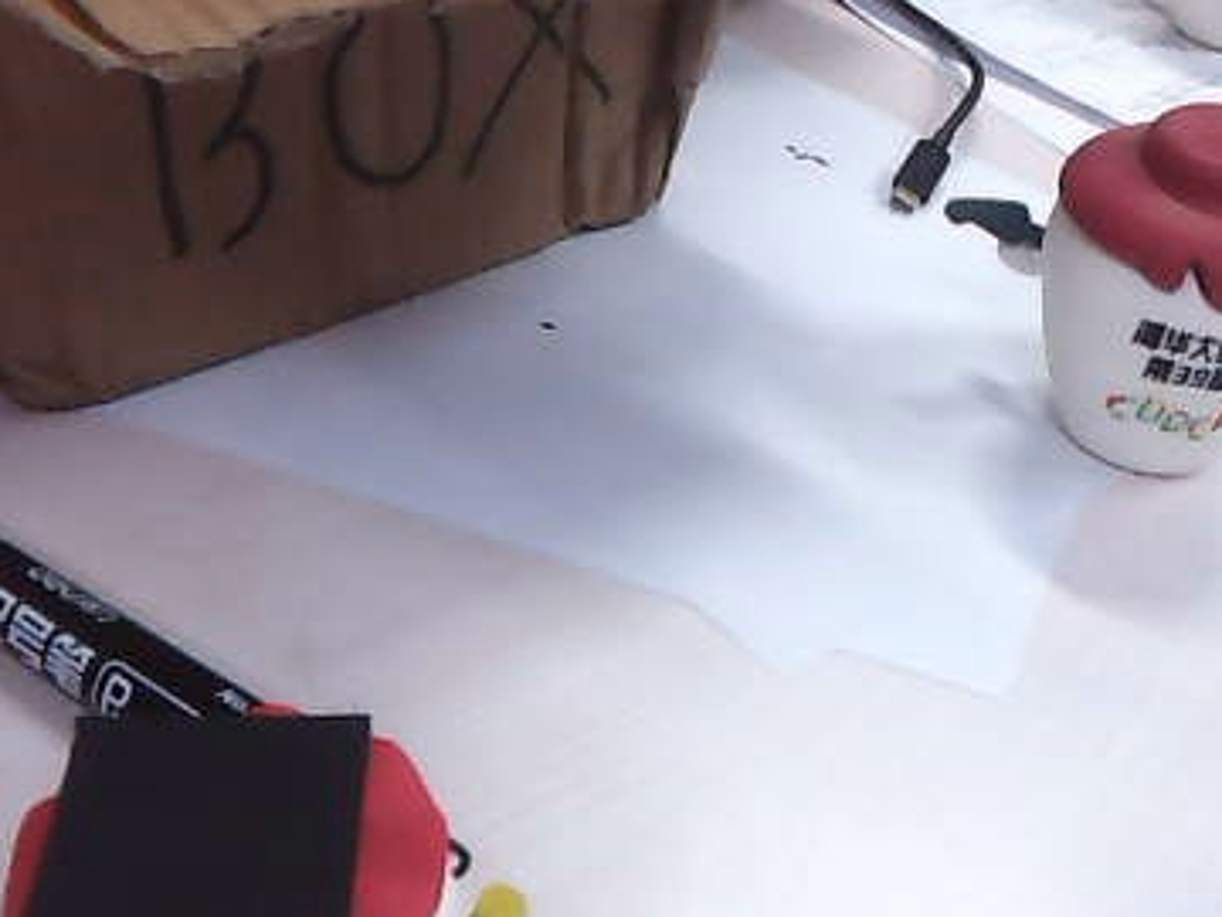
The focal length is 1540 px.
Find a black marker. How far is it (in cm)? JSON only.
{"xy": [100, 657], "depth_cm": 25.6}
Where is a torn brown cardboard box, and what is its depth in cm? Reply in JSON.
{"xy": [110, 171], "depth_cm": 30.0}
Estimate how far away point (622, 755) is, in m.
0.273
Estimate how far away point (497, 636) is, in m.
0.293
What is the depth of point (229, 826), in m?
0.182
